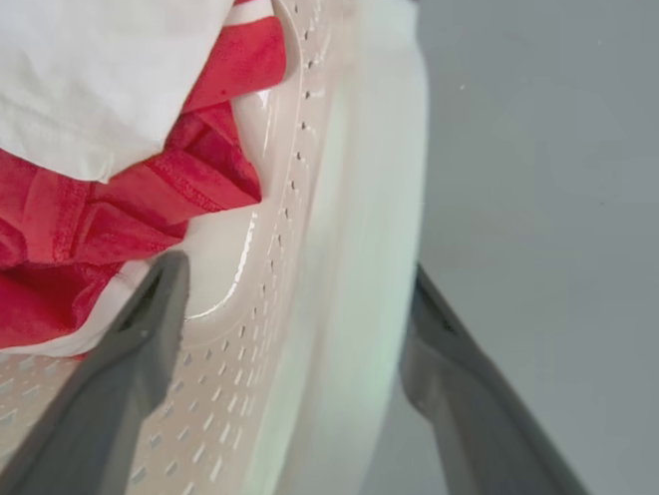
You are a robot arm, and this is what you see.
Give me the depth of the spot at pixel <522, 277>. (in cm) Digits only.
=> 23
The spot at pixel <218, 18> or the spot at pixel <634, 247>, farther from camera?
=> spot at pixel <634, 247>
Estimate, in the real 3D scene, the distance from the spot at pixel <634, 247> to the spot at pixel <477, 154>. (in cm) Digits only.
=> 8
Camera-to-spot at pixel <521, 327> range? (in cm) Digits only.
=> 23
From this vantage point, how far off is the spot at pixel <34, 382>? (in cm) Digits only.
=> 19
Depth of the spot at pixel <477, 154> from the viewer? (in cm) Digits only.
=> 21
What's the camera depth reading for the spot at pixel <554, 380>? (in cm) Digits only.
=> 23
